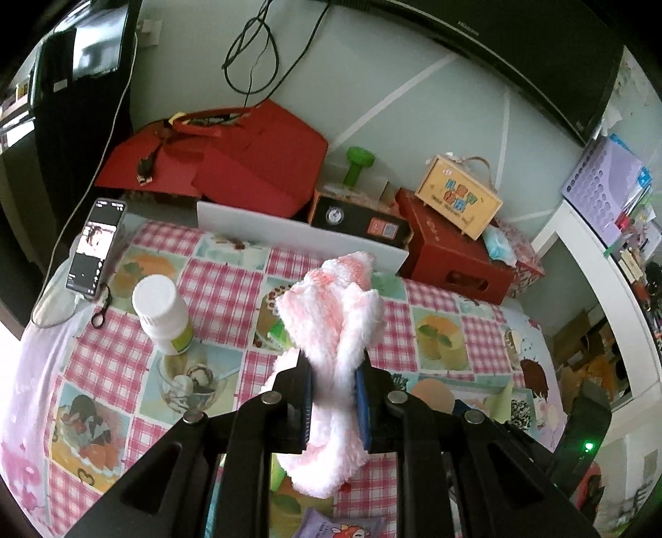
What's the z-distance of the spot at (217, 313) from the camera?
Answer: 313mm
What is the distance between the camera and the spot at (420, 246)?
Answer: 503mm
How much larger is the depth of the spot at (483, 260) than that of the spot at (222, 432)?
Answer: 470mm
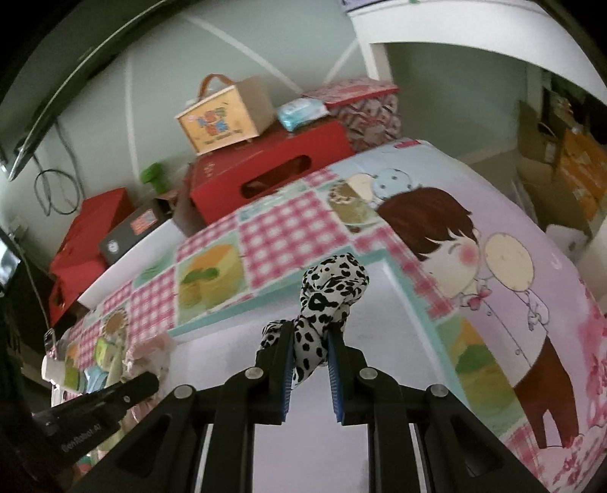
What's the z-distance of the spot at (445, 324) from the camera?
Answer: 164mm
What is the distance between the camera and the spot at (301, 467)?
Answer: 130mm
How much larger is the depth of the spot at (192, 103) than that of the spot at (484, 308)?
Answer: 245mm
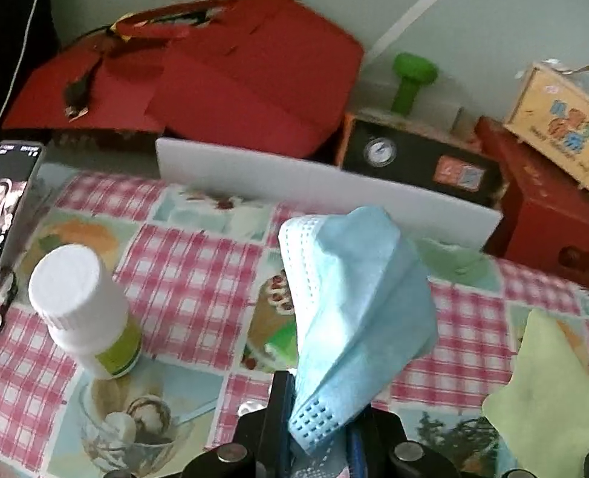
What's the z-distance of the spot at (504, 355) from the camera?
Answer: 284mm
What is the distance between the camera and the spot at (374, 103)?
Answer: 611mm
